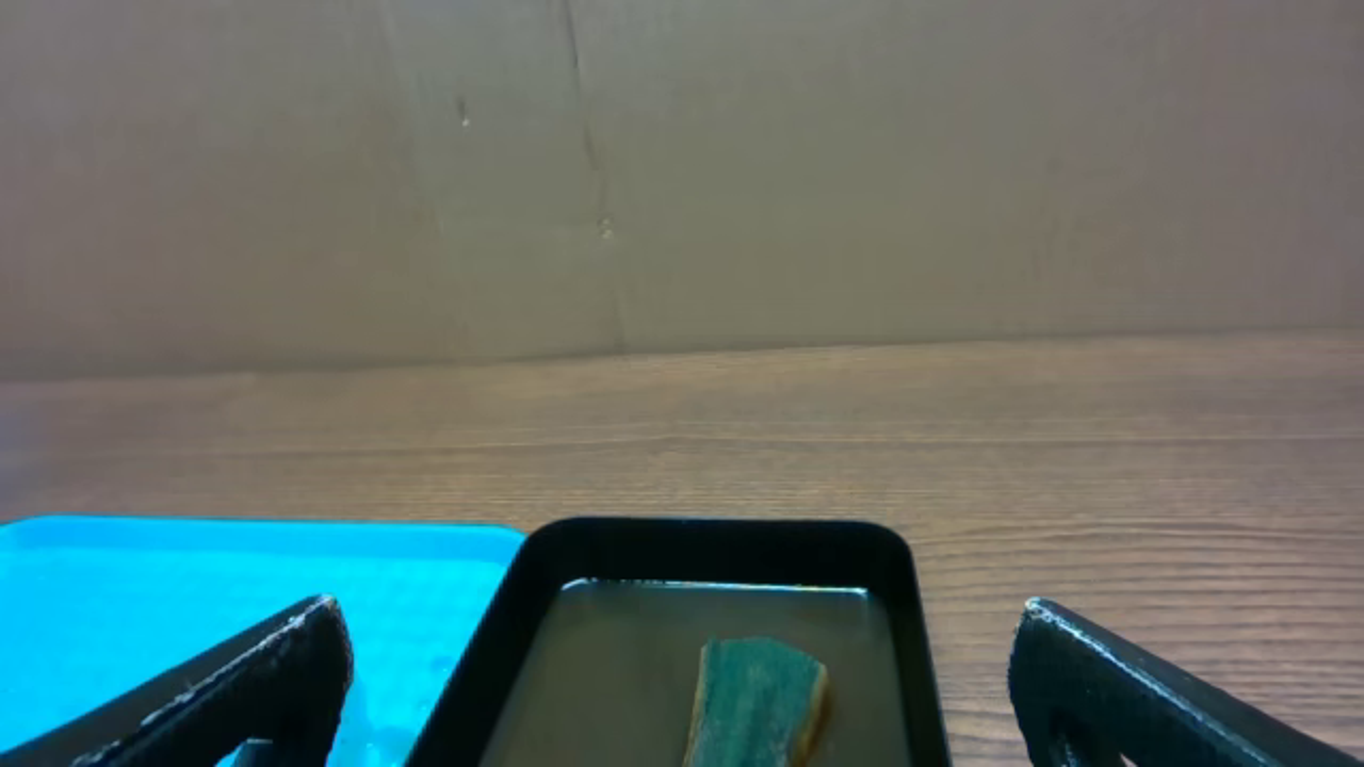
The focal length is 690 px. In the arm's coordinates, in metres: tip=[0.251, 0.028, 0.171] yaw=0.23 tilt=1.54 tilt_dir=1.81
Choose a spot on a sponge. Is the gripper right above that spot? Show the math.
Sponge: pixel (764, 682)
Where the gripper would land: below the image
Gap right in the image ≈ 0.018 m
Gap up in the image ≈ 0.119 m
Image right, in the arm's axes = (cos(yaw), sin(yaw)) = (cos(0.23), sin(0.23)) = (0.974, 0.228)
Image up, in the arm's axes = (-sin(yaw), cos(yaw)) = (-0.228, 0.974)
Move = gap right * image right + gap up * image up = 0.018 * (0.974, 0.228) + 0.119 * (-0.228, 0.974) = (-0.010, 0.120) m
New position = tip + move = (0.251, 0.028) + (-0.010, 0.120) = (0.241, 0.148) m
Distance to move = sqrt((-0.010)^2 + 0.120^2) = 0.120 m
Lined up (within 0.02 m)? 0.120 >= 0.02, so no
